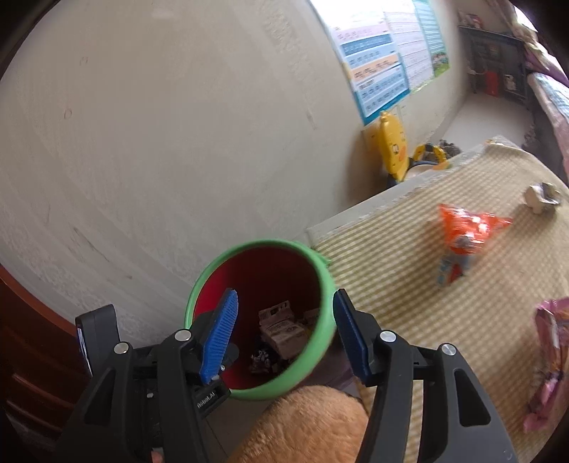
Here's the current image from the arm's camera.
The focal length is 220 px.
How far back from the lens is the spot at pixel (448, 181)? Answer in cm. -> roughly 28.4 cm
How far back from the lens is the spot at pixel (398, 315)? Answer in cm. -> roughly 21.5 cm
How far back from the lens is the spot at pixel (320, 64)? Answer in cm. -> roughly 43.2 cm
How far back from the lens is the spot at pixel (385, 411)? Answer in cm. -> roughly 4.0 cm
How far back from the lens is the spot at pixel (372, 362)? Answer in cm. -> roughly 6.6 cm
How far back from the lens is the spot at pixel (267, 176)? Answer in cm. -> roughly 51.4 cm
